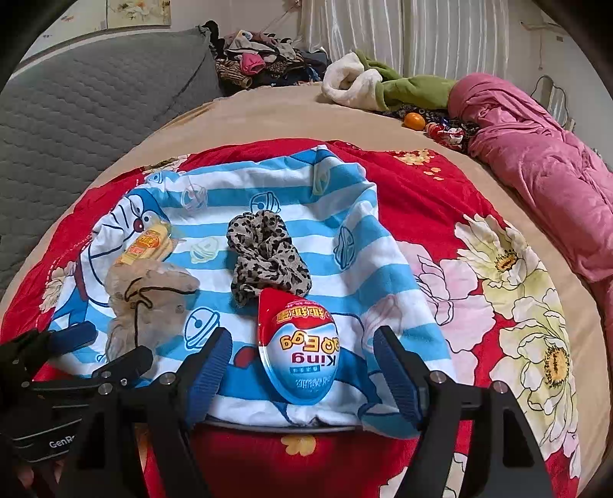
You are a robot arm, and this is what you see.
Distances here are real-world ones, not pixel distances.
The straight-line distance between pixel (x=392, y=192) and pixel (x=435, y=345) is 194 millimetres.
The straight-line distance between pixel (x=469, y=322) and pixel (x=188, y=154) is 512 millimetres.
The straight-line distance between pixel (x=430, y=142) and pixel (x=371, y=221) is 469 millimetres.
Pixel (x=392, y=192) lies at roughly 249 millimetres from the camera.
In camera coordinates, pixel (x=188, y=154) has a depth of 389 millimetres.
